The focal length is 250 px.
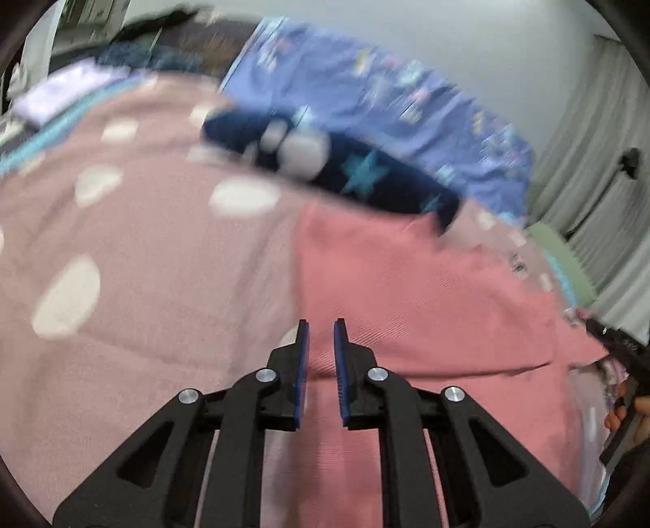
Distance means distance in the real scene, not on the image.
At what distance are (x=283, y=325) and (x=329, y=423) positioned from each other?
0.065m

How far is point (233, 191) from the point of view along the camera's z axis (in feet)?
0.766

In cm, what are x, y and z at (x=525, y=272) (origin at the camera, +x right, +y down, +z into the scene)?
(57.3, 2.5, 53.0)

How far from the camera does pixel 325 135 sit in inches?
10.92

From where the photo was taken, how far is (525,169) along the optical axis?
0.895 m

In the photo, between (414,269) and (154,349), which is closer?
(154,349)

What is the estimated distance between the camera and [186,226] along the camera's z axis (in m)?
0.180

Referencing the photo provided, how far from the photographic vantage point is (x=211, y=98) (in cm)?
46.2

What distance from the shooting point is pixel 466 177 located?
2.894ft

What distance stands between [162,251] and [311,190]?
19.2cm

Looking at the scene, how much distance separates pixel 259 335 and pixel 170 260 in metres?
0.083

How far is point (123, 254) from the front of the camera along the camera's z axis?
0.460ft

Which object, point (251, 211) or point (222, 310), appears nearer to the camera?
point (222, 310)

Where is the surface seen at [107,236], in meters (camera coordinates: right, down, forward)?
(-0.172, -0.021, 0.145)

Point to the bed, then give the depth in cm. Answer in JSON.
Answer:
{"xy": [122, 243], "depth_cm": 14.6}

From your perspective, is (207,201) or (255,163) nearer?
(207,201)

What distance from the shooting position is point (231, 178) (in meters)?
0.252

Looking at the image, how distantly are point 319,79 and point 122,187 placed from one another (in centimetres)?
82.6
